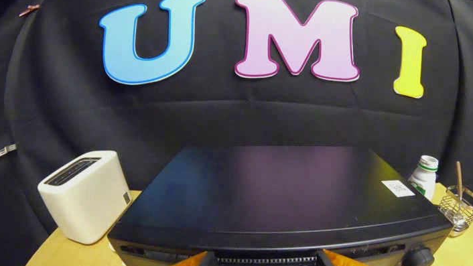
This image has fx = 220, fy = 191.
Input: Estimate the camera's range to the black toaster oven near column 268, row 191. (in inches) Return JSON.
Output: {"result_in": 7.7}
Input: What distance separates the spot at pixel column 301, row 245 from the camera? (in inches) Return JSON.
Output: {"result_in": 4.9}
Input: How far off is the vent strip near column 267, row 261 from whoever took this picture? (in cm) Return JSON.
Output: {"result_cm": 12.4}
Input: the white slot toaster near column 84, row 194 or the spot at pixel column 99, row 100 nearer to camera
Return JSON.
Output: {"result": "white slot toaster near column 84, row 194"}
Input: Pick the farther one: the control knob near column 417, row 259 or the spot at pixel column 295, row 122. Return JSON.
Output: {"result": "spot at pixel column 295, row 122"}
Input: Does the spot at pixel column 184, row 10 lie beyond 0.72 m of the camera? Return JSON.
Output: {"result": false}
